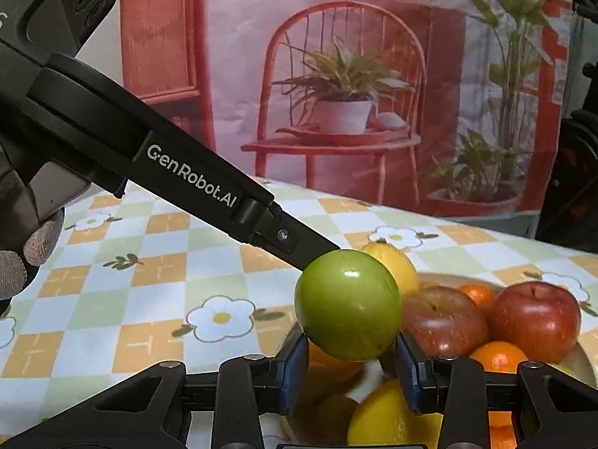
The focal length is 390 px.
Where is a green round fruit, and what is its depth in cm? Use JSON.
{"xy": [348, 297], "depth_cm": 12.3}
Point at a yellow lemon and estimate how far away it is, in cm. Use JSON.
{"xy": [408, 278], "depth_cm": 24.0}
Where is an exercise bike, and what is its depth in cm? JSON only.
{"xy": [591, 208], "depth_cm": 107.8}
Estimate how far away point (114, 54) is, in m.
0.885
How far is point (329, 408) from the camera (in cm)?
20.5
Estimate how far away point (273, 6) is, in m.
0.725
